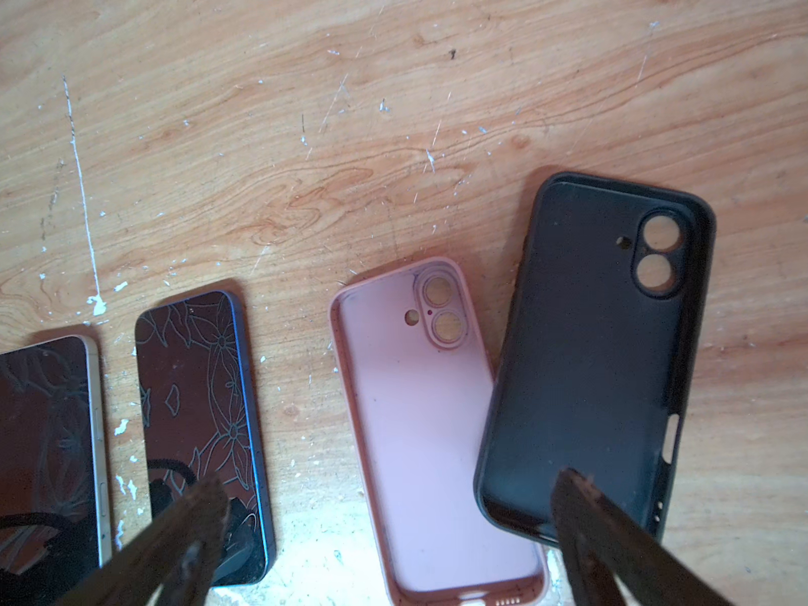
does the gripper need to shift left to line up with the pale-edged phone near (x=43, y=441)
yes
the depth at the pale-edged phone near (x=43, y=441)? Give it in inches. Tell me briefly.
8.6 in from the camera.
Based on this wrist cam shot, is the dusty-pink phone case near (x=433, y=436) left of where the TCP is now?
no
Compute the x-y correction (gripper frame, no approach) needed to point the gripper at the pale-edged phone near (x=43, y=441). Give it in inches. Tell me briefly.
Move the gripper 8.9 in left and 3.5 in down.
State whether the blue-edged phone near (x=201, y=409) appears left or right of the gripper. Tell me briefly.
Left, that's it.
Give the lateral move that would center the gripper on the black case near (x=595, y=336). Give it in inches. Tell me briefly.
From here, 3.7 in right.
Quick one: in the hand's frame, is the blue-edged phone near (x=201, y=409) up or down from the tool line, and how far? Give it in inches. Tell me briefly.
It's 2.1 in down.
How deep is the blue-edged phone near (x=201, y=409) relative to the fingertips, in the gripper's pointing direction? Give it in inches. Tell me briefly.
3.3 in along the approach axis.
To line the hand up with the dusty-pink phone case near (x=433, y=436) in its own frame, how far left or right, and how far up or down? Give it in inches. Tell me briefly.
It's 0.8 in right and 1.8 in down.
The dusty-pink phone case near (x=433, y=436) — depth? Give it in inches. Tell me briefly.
Looks like 6.7 in.
